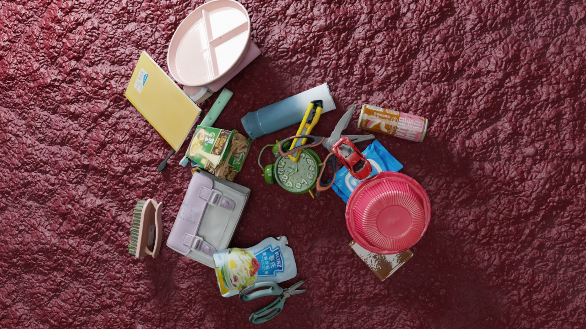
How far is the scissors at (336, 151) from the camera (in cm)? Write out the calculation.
Edge pixels: (278, 147), (355, 109)
Real size parallel to the image plane ≈ 19.0 cm
Size in pixels = sqrt((355 - 278)^2 + (147 - 109)^2) = 86 px
Focal length ≈ 420 px
Depth = focal length * real size / size in pixels = 420 * 19.0 / 86 = 92.8 cm
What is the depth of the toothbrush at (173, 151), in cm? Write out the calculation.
Edge pixels: (199, 116), (157, 171)
Real size parallel to the image plane ≈ 17.3 cm
Size in pixels = sqrt((199 - 157)^2 + (171 - 116)^2) = 69 px
Depth = focal length * real size / size in pixels = 420 * 17.3 / 69 = 105.3 cm
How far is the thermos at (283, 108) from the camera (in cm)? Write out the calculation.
Edge pixels: (243, 128), (331, 94)
Real size parallel to the image plane ≈ 21.8 cm
Size in pixels = sqrt((331 - 243)^2 + (128 - 94)^2) = 94 px
Depth = focal length * real size / size in pixels = 420 * 21.8 / 94 = 97.4 cm
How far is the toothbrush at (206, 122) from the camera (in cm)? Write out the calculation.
Edge pixels: (229, 90), (180, 165)
Real size parallel to the image plane ≈ 22.0 cm
Size in pixels = sqrt((229 - 180)^2 + (165 - 90)^2) = 90 px
Depth = focal length * real size / size in pixels = 420 * 22.0 / 90 = 102.7 cm
